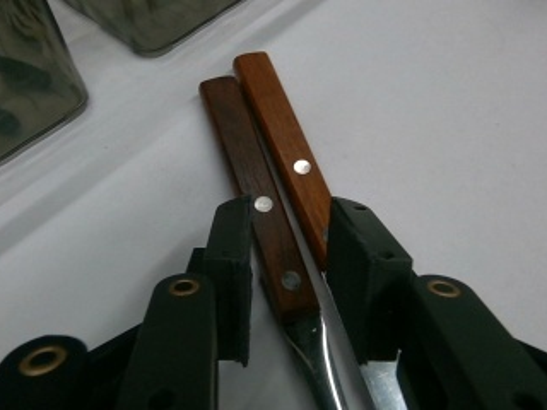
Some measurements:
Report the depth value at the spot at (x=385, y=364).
3.5 inches
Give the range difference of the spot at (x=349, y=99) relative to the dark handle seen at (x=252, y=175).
1.8 inches
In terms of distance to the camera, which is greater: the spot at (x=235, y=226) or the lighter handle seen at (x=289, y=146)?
the lighter handle seen at (x=289, y=146)
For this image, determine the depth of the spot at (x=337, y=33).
7.2 inches
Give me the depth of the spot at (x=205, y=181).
5.3 inches
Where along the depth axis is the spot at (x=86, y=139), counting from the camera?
5.5 inches
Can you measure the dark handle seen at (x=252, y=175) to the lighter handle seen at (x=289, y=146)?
1.0 inches
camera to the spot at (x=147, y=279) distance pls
4.6 inches
